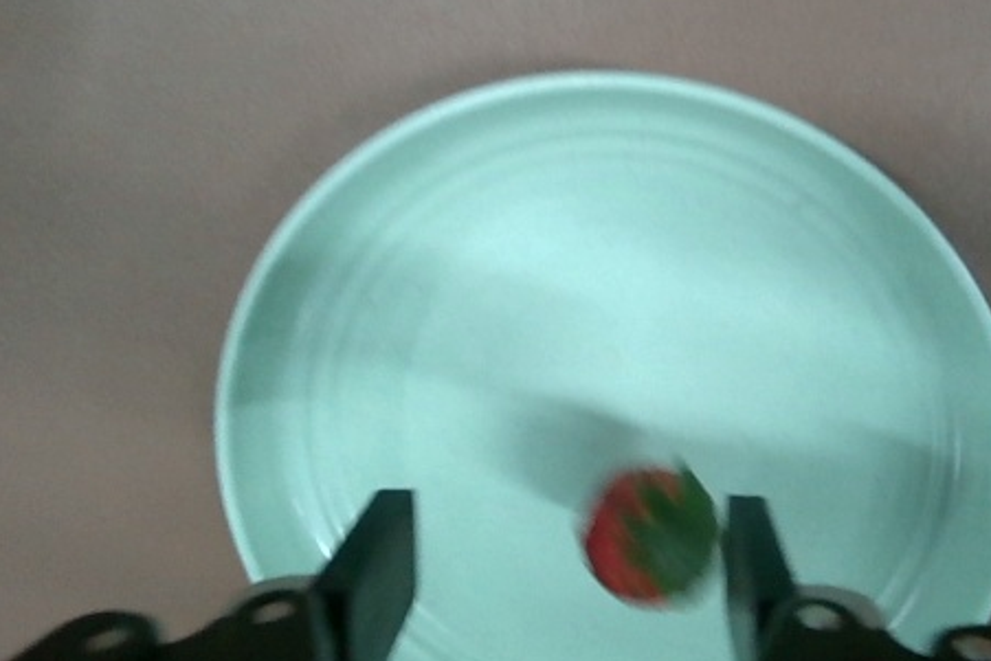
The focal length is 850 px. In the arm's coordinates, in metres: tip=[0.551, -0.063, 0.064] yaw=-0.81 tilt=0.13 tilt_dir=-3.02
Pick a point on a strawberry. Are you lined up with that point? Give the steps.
Strawberry: pixel (649, 534)
Going straight down, the gripper lands at: (602, 431)
Gap right in the image ≈ 0.014 m
Gap up in the image ≈ -0.016 m
Image right, in the arm's axes = (cos(yaw), sin(yaw)) = (cos(-0.81), sin(-0.81)) = (0.689, -0.724)
Image up, in the arm's axes = (-sin(yaw), cos(yaw)) = (0.724, 0.689)
Move = gap right * image right + gap up * image up = 0.014 * (0.689, -0.724) + (-0.016) * (0.724, 0.689) = (-0.002, -0.021) m
Target = tip + move = (0.551, -0.063) + (-0.002, -0.021) = (0.549, -0.084) m
Length of the move = sqrt((-0.002)^2 + (-0.021)^2) = 0.021 m
Lined up (within 0.02 m)? 0.021 >= 0.02, so no
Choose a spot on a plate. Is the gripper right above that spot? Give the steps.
Plate: pixel (354, 279)
Going straight down, the gripper lands at: (602, 431)
Gap right in the image ≈ -0.061 m
Gap up in the image ≈ 0.043 m
Image right, in the arm's axes = (cos(yaw), sin(yaw)) = (cos(-0.81), sin(-0.81)) = (0.689, -0.724)
Image up, in the arm's axes = (-sin(yaw), cos(yaw)) = (0.724, 0.689)
Move = gap right * image right + gap up * image up = -0.061 * (0.689, -0.724) + 0.043 * (0.724, 0.689) = (-0.011, 0.074) m
Target = tip + move = (0.551, -0.063) + (-0.011, 0.074) = (0.540, 0.011) m
Length of the move = sqrt((-0.011)^2 + 0.074^2) = 0.075 m
Lined up (within 0.02 m)? 0.075 >= 0.02, so no
